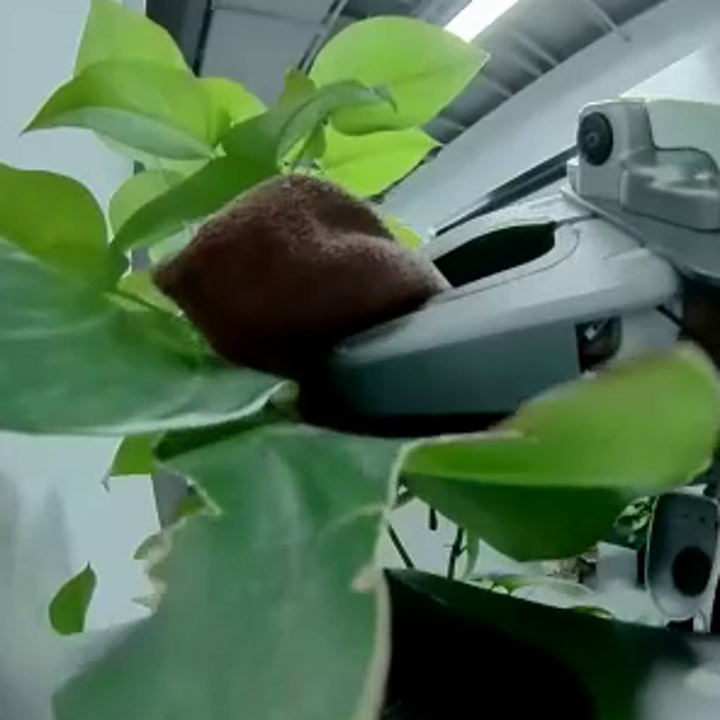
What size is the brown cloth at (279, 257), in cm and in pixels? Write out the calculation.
Actual span ~ 4.6 cm
Edges: (233, 205), (349, 336)
Span in the image = sqrt((349 - 233)**2 + (336 - 205)**2) = 175 px
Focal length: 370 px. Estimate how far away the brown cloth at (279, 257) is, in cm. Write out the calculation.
Distance = focal length * actual span / span in the image = 370 * 4.6 / 175 = 9.7 cm
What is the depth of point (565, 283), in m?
0.079
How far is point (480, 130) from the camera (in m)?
2.815
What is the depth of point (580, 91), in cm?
194.7
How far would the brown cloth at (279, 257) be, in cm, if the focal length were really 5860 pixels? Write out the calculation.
Distance = focal length * actual span / span in the image = 5860 * 4.6 / 175 = 154.0 cm
